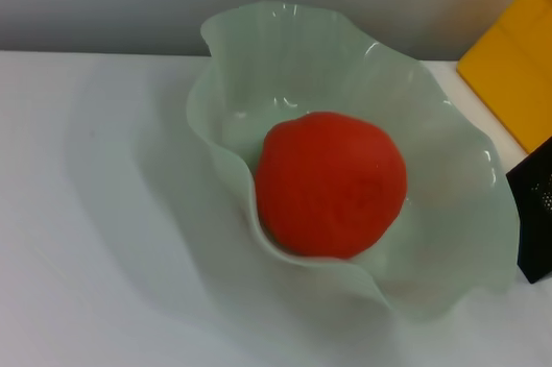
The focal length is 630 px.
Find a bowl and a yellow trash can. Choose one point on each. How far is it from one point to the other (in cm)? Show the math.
Bowl: pixel (287, 59), depth: about 41.1 cm
Yellow trash can: pixel (535, 67), depth: about 53.5 cm
Offset in the image plane: about 21.1 cm
Depth offset = 53.5 - 41.1 = 12.4 cm
Straight-line distance = sqrt(offset in the image plane^2 + depth offset^2) = sqrt(21.1^2 + 12.4^2) = 24.5 cm
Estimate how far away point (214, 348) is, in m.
0.29
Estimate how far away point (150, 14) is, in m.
0.40
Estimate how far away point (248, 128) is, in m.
0.39
